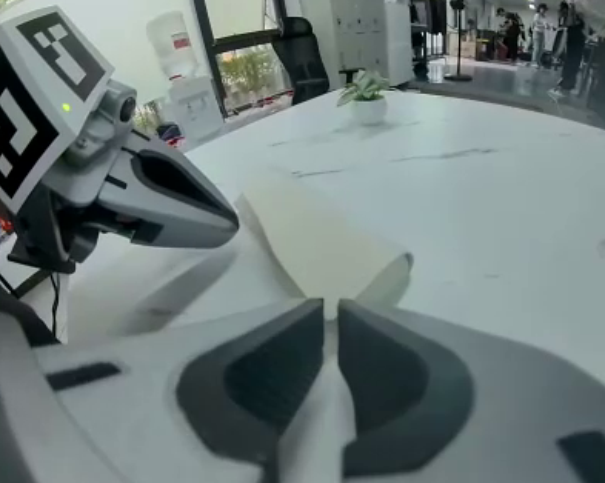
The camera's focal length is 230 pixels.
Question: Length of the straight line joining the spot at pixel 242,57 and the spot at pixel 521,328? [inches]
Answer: Roughly 109.5 in.

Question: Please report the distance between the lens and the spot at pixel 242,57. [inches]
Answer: 76.1 in or so.

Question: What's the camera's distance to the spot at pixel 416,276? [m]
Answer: I'd estimate 0.143 m.

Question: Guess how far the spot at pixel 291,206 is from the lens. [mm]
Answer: That's 180 mm.

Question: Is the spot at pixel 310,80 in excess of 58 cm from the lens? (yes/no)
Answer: yes

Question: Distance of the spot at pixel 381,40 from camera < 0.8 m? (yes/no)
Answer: no

